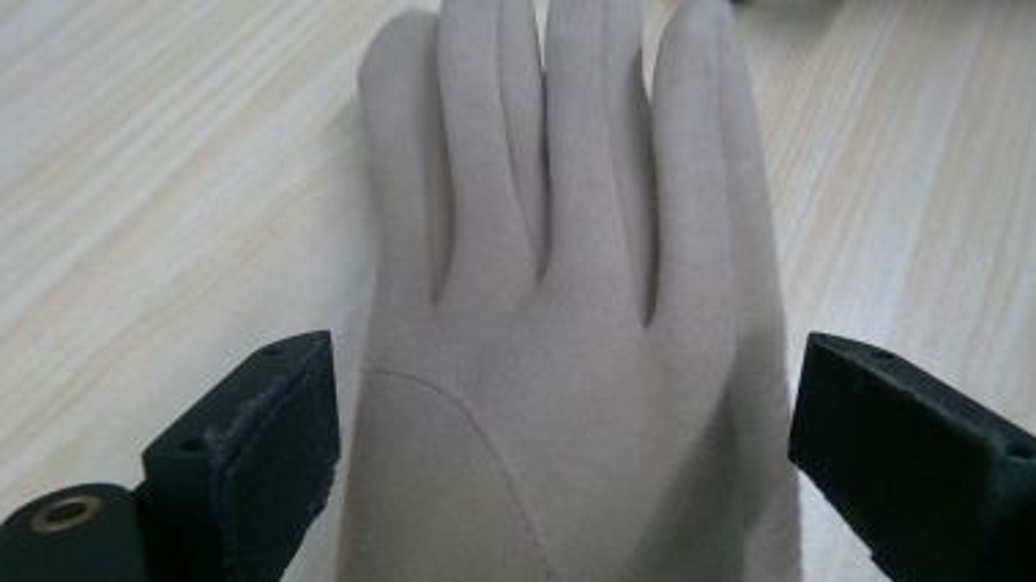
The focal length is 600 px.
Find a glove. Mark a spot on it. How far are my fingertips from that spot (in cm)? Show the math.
Where the fingertips would meet: pixel (564, 367), depth: about 11.4 cm
Glove: pixel (578, 411), depth: about 10.2 cm
Forward = object depth - fingertip depth = 10.2 - 11.4 = -1.2 cm
Right of the fingertips: about 0.1 cm
Down from the fingertips: about 0.7 cm
Total distance = sqrt(forward^2 + right^2 + down^2) = sqrt((-1.2)^2 + 0.1^2 + 0.7^2) = 1.4 cm
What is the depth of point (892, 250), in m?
0.17
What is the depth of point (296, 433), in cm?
8.1
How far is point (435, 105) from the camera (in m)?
0.16
